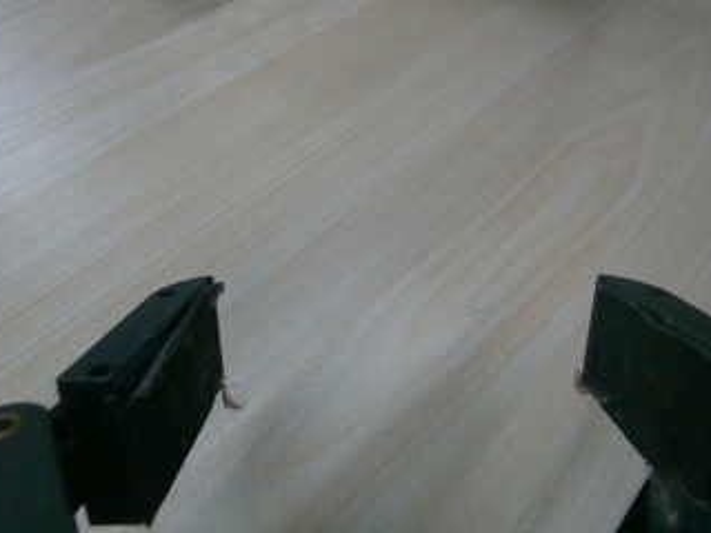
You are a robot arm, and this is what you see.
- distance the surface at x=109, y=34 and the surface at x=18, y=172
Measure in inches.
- Approximately 3.2 in.
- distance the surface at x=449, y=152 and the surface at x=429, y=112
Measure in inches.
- Approximately 0.9 in.
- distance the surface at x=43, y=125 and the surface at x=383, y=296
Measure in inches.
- Approximately 5.6 in.
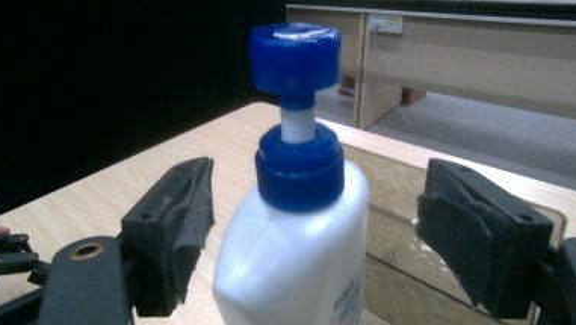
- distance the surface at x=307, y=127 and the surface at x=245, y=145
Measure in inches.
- Approximately 19.5 in.
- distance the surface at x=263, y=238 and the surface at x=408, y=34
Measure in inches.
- Approximately 64.6 in.
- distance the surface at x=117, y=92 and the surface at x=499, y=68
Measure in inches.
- Approximately 61.3 in.
